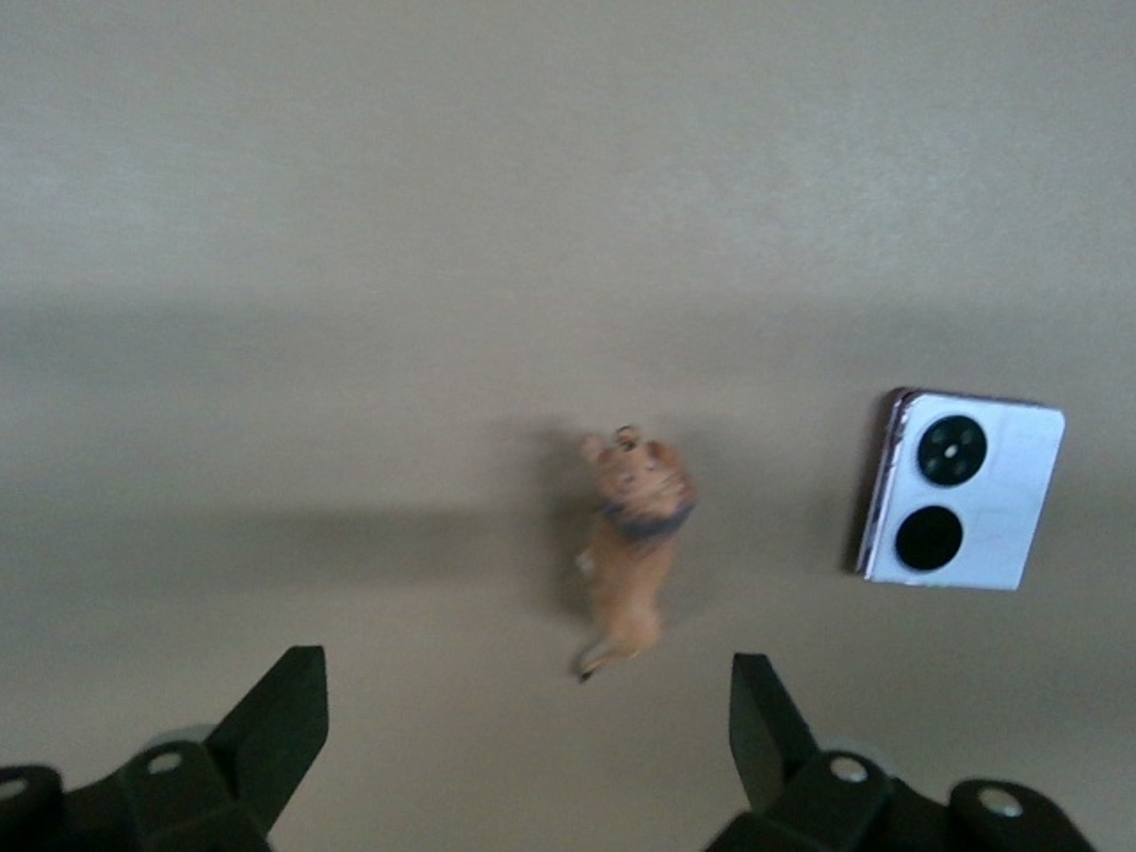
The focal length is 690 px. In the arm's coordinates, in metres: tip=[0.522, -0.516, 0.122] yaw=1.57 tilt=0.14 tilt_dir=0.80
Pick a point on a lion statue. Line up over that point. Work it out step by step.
Lion statue: at (629, 551)
Spot straight below the gripper: (518, 524)
Offset right in the picture ≈ 0.037 m
Offset up in the picture ≈ 0.006 m, after correcting for the viewing angle (in raw pixels, the point is below the landing spot)
Picture right, in the arm's axes = (cos(yaw), sin(yaw)) = (cos(1.57), sin(1.57)) = (0.001, 1.000)
Picture up, in the arm's axes = (-sin(yaw), cos(yaw)) = (-1.000, 0.001)
Move = offset right * picture right + offset up * picture up = 0.037 * (0.001, 1.000) + 0.006 * (-1.000, 0.001) = (-0.006, 0.037) m
Target = tip + move = (0.522, -0.516) + (-0.006, 0.037) = (0.516, -0.479) m
Distance to move = sqrt((-0.006)^2 + 0.037^2) = 0.037 m
Already lined up (within 0.02 m)? 0.037 >= 0.02, so no
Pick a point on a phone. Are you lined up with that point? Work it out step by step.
Phone: at (962, 515)
Spot straight below the gripper: (518, 524)
Offset right in the picture ≈ 0.192 m
Offset up in the picture ≈ -0.002 m
Picture right, in the arm's axes = (cos(yaw), sin(yaw)) = (cos(1.57), sin(1.57)) = (0.001, 1.000)
Picture up, in the arm's axes = (-sin(yaw), cos(yaw)) = (-1.000, 0.001)
Move = offset right * picture right + offset up * picture up = 0.192 * (0.001, 1.000) + (-0.002) * (-1.000, 0.001) = (0.002, 0.192) m
Target = tip + move = (0.522, -0.516) + (0.002, 0.192) = (0.524, -0.324) m
Distance to move = sqrt(0.002^2 + 0.192^2) = 0.192 m
Lined up (within 0.02 m)? 0.192 >= 0.02, so no
